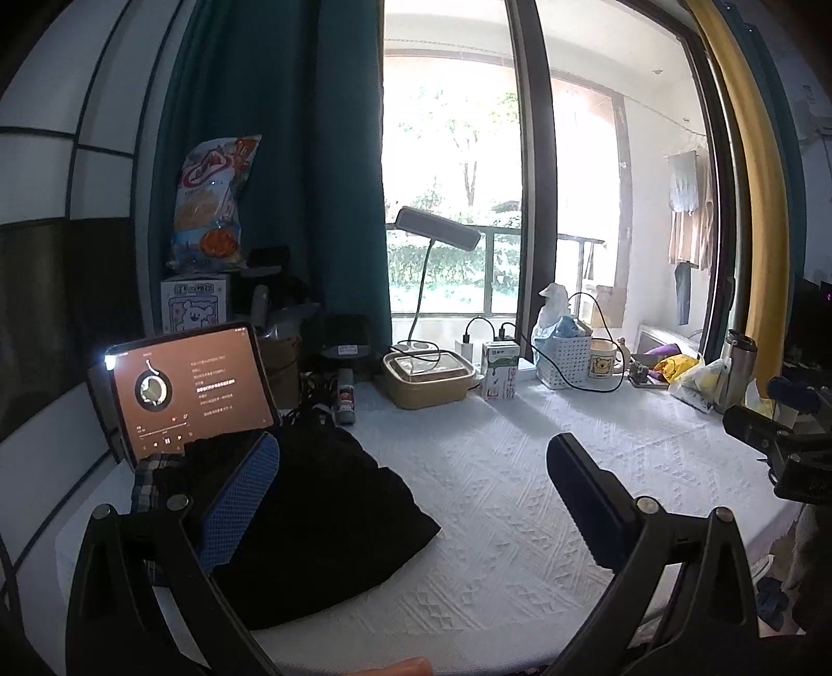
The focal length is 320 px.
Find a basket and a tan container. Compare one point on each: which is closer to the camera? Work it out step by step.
Basket: at (570, 353), depth ≈ 60.0 cm
Tan container: at (411, 386), depth ≈ 52.5 cm
Comparison: 52.5 < 60.0
Closer to the camera: tan container
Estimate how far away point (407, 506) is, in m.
0.294
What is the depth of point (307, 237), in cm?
60.0
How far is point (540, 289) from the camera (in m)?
0.707
